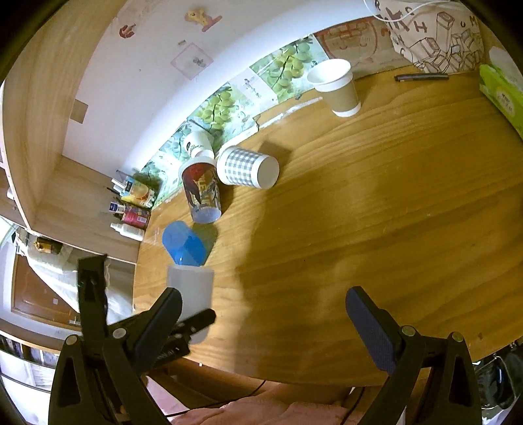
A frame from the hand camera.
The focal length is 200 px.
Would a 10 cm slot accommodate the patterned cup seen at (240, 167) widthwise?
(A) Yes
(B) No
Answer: (A) Yes
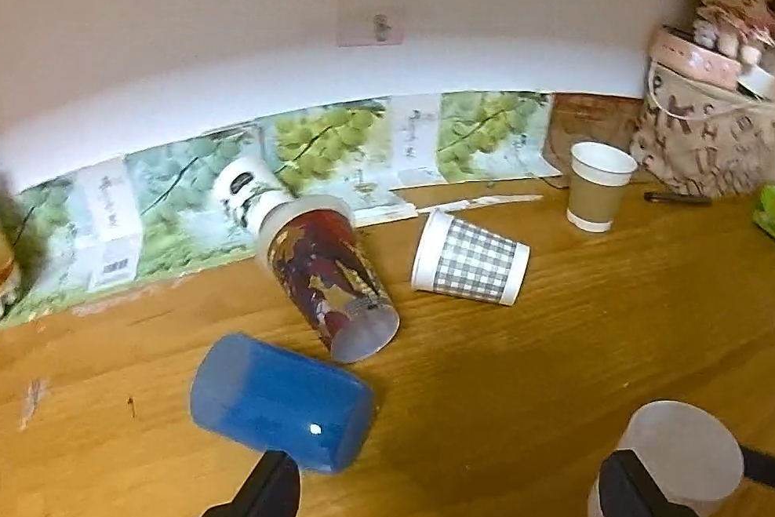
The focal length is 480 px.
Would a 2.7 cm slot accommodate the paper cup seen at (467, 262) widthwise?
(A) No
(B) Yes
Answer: (A) No
